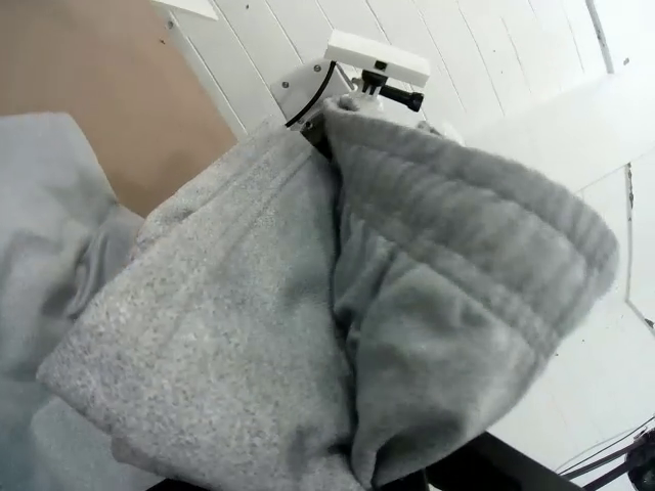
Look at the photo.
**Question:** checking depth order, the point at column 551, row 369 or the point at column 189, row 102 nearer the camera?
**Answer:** the point at column 189, row 102

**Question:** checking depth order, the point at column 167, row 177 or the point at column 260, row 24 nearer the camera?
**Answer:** the point at column 167, row 177

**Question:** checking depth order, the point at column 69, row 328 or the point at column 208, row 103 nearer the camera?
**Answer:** the point at column 69, row 328

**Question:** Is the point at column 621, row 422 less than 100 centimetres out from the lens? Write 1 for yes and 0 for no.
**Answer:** 0

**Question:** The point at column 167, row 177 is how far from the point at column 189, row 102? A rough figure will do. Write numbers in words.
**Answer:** twenty-three centimetres

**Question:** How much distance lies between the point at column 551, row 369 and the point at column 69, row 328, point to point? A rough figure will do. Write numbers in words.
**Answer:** two hundred eighty-one centimetres

